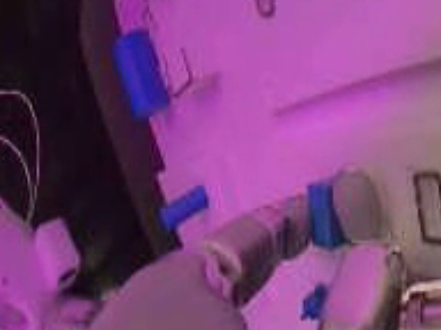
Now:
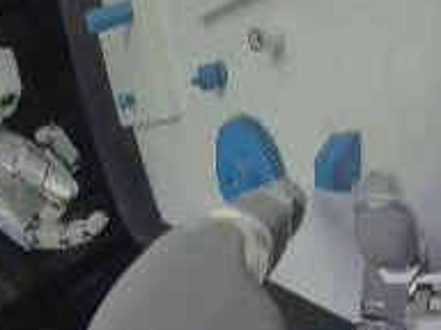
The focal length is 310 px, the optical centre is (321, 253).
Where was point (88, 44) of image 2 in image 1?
[141, 171]
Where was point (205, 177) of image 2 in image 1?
out of view
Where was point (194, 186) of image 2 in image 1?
out of view
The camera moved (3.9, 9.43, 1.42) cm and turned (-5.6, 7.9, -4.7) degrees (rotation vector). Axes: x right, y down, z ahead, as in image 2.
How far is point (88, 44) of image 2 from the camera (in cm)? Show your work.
Same point in image 1: (141, 171)
Lens distortion: too large to triangulate
Depth by eye ≈ 36.1 cm
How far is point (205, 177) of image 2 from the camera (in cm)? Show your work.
Same point in image 1: out of view, so can't triangulate
Depth by eye ≈ 25.3 cm
